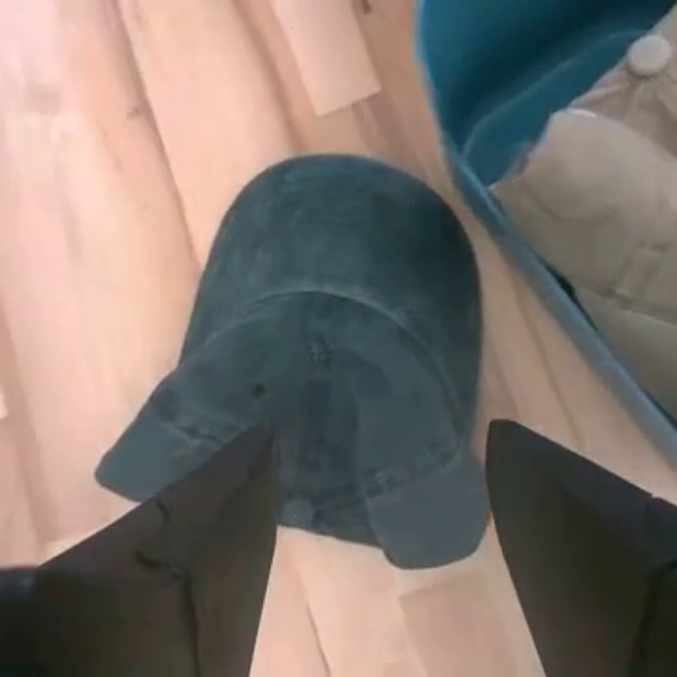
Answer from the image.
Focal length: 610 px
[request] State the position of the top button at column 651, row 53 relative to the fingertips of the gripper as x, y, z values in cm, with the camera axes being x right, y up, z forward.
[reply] (11.7, 13.4, 13.3)
